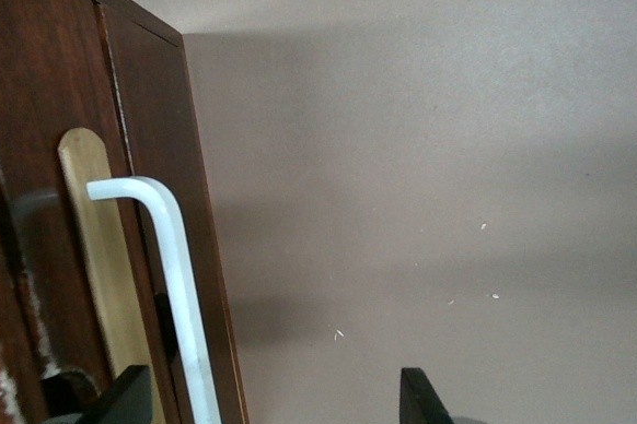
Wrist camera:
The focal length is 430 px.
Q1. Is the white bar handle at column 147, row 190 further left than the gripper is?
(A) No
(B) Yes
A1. B

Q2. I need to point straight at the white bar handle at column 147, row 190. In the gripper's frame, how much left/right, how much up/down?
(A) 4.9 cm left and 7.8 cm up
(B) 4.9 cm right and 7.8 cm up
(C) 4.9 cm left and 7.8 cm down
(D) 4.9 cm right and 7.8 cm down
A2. A

